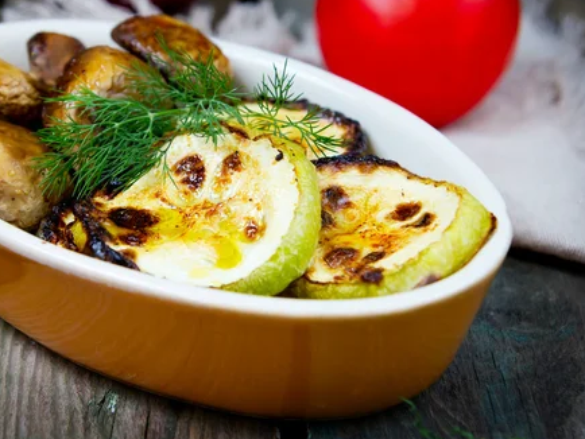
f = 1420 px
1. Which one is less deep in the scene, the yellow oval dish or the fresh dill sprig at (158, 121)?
The yellow oval dish
